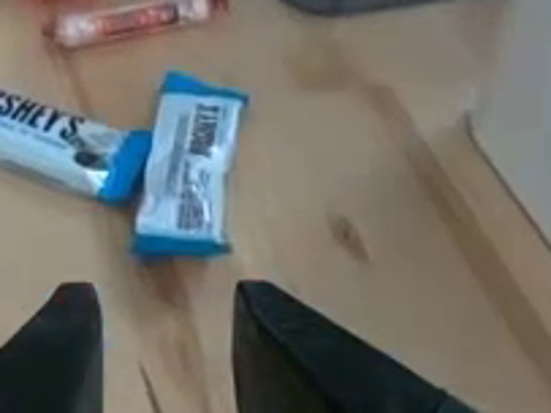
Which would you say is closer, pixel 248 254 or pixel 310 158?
pixel 248 254

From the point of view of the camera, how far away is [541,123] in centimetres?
31.5

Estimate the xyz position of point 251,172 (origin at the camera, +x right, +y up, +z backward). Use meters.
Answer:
(-0.010, 0.012, -0.327)

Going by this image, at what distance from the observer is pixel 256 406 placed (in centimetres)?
9.8

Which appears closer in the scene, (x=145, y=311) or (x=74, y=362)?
(x=74, y=362)

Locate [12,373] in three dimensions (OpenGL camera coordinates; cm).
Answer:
(-2.3, -1.5, -7.5)

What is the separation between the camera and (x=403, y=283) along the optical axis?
0.308 meters

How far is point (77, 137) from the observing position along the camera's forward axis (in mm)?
312

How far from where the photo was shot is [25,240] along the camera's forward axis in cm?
29.1

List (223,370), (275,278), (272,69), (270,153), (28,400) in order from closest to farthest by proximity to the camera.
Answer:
(28,400) → (223,370) → (275,278) → (270,153) → (272,69)

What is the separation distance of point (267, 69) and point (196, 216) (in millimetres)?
94

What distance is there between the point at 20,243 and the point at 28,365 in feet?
0.726

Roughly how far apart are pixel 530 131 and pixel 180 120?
12.0 centimetres

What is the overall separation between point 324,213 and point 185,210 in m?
0.054

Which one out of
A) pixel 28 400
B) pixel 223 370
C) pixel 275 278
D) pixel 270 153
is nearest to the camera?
pixel 28 400

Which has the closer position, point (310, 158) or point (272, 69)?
point (310, 158)

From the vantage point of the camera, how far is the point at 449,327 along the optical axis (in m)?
0.301

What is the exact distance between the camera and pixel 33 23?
14.08 inches

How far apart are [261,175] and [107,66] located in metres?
0.079

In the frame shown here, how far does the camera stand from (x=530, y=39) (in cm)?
30.6

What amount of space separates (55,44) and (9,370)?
29.5cm

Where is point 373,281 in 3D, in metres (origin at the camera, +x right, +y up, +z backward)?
(0.031, -0.025, -0.307)

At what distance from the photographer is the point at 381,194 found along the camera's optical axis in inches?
13.05
